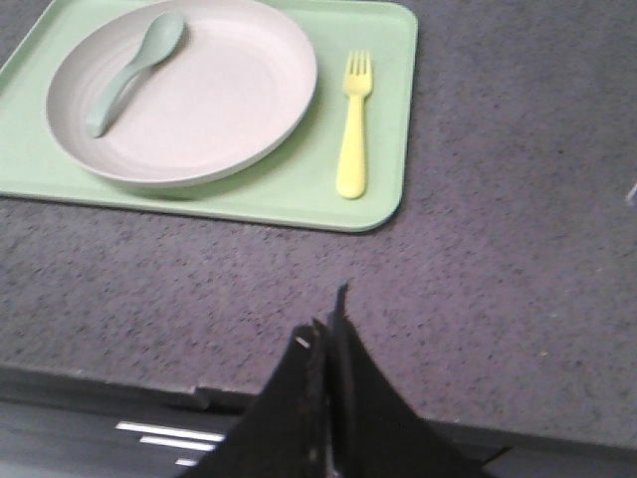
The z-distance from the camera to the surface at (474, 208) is 36.5 centimeters.
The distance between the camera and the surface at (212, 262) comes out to 35.0 centimeters.
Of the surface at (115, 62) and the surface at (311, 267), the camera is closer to the surface at (311, 267).
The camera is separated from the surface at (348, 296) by 33.0 centimeters.
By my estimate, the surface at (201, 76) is 45.2 centimeters from the camera.
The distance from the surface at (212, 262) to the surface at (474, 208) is 19.6 centimeters.
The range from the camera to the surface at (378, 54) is 46.2 centimeters.
